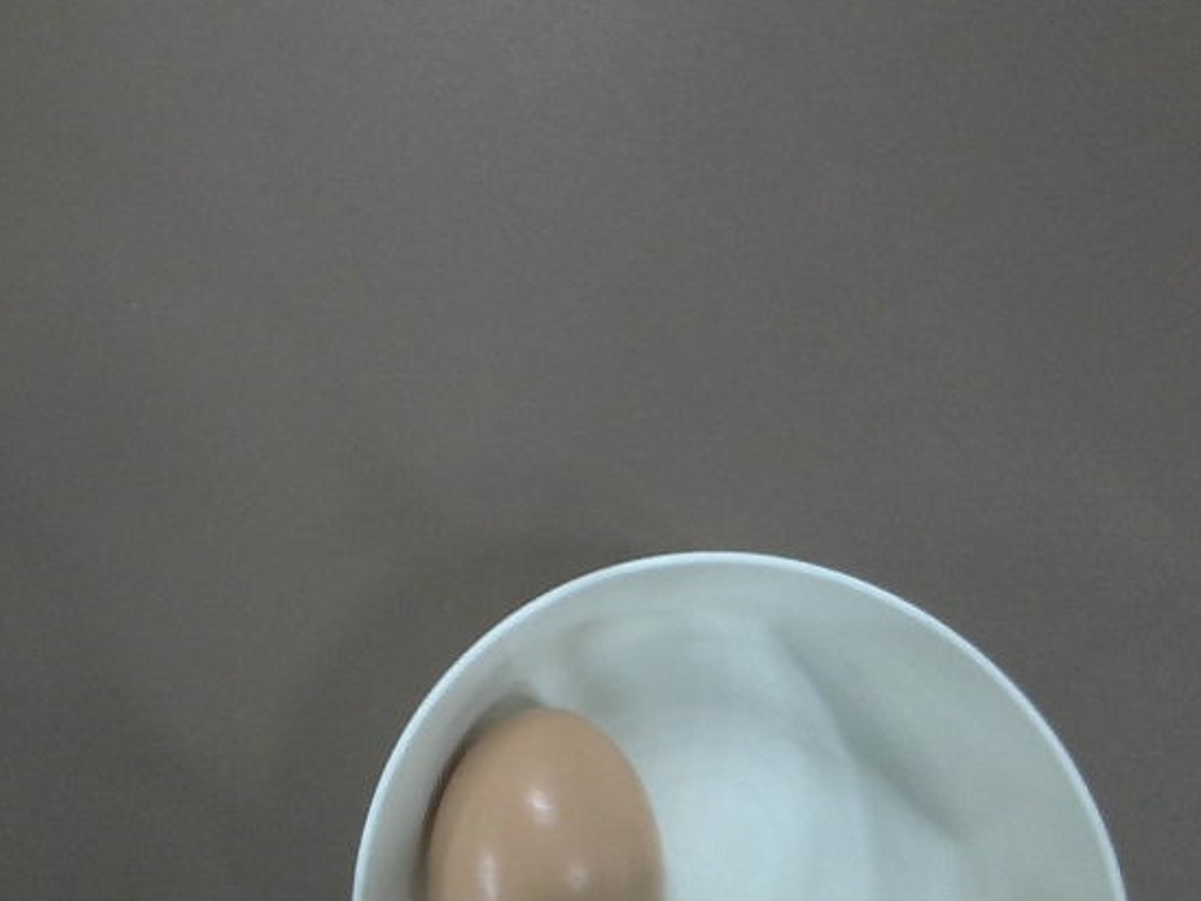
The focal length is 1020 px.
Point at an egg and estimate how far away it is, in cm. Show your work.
Pixel: (541, 836)
Endpoints: (432, 827), (655, 827)
Size in pixels = 655 - 432 = 223 px
Real size ≈ 3.9 cm
Distance = focal length * real size / size in pixels = 1020 * 3.9 / 223 = 17.8 cm
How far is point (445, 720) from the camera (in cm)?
17.5
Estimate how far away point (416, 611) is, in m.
0.215
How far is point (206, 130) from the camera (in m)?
0.232
